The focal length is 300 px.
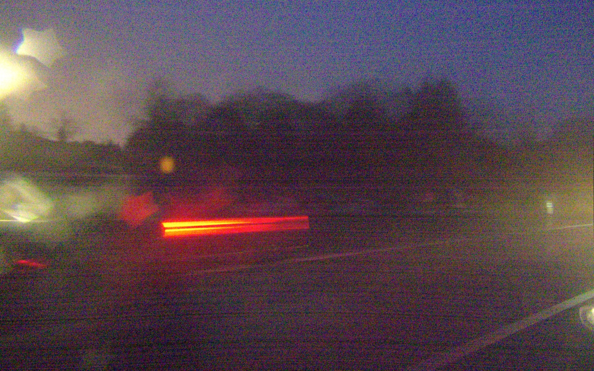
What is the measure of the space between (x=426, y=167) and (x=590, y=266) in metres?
21.2

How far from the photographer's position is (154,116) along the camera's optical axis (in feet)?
123

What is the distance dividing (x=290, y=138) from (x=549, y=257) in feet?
74.9

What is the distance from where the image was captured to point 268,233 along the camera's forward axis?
362cm

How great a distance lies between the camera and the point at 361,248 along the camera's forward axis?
7.56 metres

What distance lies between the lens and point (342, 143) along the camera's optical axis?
2590cm

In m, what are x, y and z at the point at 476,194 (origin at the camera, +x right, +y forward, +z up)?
(15.02, 25.84, -0.51)

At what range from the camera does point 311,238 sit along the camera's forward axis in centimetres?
393

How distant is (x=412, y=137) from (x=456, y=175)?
5.87m

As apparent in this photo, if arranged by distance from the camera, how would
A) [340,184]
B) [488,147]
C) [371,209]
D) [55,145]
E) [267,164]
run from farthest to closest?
[55,145]
[488,147]
[267,164]
[340,184]
[371,209]

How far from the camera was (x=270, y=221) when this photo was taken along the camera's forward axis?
11.9ft

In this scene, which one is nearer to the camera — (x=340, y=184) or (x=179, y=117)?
(x=340, y=184)

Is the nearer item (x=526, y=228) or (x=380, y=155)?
(x=526, y=228)

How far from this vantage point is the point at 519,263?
20.5ft

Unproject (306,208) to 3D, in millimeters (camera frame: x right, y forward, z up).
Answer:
(93, 4041, -267)

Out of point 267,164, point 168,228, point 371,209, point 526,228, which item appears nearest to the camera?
point 168,228

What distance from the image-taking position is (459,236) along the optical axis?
31.4 feet

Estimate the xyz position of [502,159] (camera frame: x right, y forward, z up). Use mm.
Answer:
(24565, 36857, 3307)

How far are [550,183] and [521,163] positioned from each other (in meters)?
3.35

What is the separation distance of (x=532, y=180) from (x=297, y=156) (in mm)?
26927

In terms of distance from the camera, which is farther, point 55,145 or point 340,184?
point 55,145

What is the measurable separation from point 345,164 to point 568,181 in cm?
3300

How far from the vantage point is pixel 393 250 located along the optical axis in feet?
25.6
